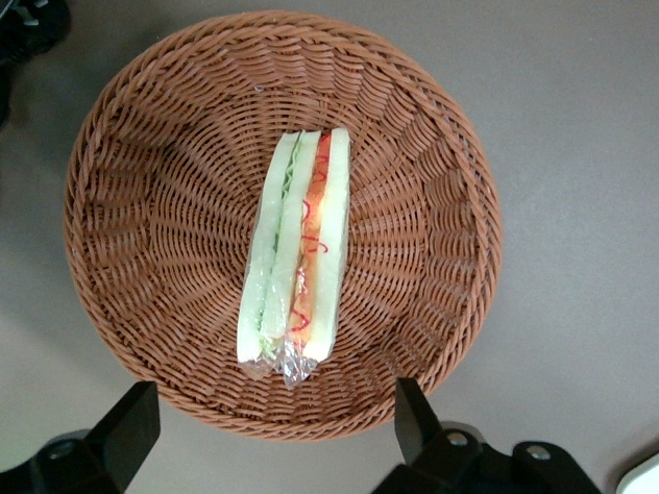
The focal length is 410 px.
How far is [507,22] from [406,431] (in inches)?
10.67

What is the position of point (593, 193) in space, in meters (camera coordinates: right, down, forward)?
(0.194, -0.039, 0.294)

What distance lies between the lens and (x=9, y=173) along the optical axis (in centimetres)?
32.4

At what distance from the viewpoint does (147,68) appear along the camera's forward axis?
0.239 meters

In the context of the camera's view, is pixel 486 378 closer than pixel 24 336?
Yes

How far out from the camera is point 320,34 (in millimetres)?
226

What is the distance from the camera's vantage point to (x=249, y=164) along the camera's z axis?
0.292 metres

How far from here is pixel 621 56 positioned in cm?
27.1

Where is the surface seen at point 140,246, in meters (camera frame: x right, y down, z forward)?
(-0.148, 0.000, 0.316)

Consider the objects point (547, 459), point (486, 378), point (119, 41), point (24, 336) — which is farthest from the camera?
point (24, 336)

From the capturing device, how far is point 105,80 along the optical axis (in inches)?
11.81

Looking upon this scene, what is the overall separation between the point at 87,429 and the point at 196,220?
243 millimetres

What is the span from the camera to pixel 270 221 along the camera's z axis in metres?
0.234

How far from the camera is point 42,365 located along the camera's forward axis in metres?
0.368

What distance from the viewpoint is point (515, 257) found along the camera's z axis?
31.0 centimetres

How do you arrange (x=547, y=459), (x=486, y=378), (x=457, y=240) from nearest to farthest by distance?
(x=547, y=459) < (x=457, y=240) < (x=486, y=378)

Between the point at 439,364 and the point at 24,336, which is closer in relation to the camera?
the point at 439,364

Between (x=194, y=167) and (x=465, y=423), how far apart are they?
31.1 centimetres

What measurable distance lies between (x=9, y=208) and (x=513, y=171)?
39.8 centimetres

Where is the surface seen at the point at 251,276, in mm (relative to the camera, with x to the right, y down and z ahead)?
(-42, 16, 218)

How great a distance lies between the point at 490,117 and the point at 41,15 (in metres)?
0.314

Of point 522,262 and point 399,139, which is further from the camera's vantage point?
point 522,262

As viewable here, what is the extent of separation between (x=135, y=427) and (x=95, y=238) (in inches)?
7.85
